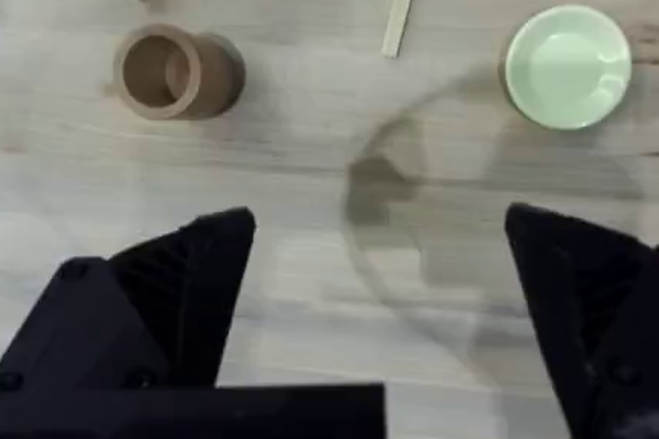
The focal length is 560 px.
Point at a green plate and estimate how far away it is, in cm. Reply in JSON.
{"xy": [568, 63], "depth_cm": 36.7}
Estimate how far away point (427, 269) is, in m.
0.397
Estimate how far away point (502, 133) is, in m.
0.381
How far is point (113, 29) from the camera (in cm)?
40.2
